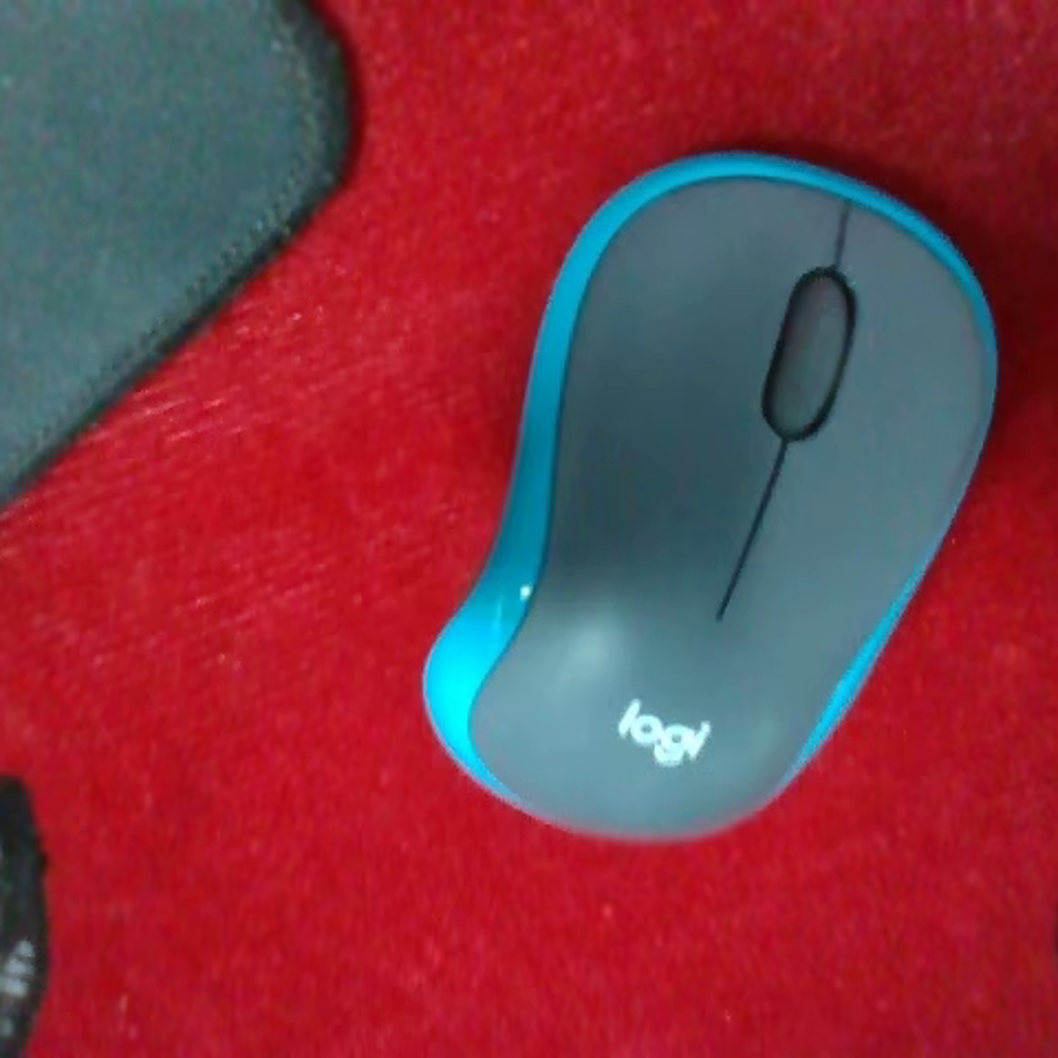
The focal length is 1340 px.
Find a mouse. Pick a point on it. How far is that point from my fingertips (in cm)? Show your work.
Where the fingertips would meet: pixel (534, 864), depth ≈ 12.0 cm
Mouse: pixel (763, 375), depth ≈ 16.1 cm
Ahead = object depth - fingertip depth = 16.1 - 12.0 = 4.1 cm
Right of the fingertips ≈ 2.8 cm
Down from the fingertips ≈ -4.8 cm
Distance = sqrt(ahead^2 + right^2 + down^2) = sqrt(4.1^2 + 2.8^2 + (-4.8)^2) = 6.9 cm
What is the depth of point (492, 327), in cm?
18.7
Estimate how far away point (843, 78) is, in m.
0.173
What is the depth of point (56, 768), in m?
0.216
